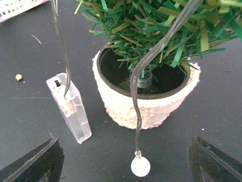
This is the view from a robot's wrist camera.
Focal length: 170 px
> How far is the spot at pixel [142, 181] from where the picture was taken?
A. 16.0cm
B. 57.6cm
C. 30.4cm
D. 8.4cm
A. 16.0cm
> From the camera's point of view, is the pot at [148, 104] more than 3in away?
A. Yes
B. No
A. Yes
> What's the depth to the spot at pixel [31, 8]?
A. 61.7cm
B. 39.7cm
B. 39.7cm
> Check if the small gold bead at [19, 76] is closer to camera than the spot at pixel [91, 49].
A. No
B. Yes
B. Yes
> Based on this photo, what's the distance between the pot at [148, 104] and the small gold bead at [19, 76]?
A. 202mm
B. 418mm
A. 202mm
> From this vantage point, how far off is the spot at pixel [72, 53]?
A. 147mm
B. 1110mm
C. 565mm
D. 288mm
D. 288mm
